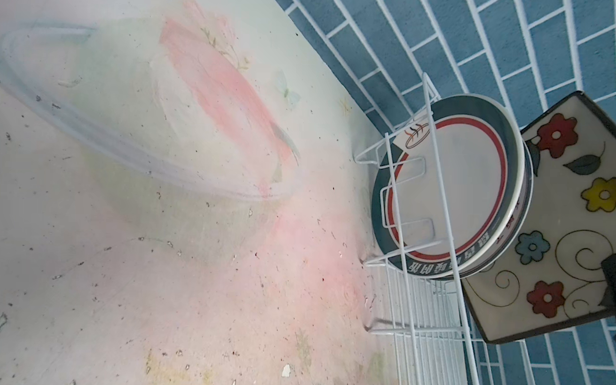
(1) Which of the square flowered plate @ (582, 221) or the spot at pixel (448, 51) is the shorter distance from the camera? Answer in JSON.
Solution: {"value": "square flowered plate @ (582, 221)"}
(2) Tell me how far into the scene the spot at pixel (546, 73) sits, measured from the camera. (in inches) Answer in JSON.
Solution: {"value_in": 20.7}
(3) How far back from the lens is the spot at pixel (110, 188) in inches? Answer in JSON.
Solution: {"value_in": 7.3}
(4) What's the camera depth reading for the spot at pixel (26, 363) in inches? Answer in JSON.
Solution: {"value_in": 5.0}
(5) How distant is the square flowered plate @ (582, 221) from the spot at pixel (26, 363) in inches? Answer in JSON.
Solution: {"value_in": 18.4}
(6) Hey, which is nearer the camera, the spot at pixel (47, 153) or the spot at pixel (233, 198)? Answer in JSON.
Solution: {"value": "spot at pixel (47, 153)"}
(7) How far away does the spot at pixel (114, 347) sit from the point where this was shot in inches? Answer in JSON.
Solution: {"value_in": 6.3}
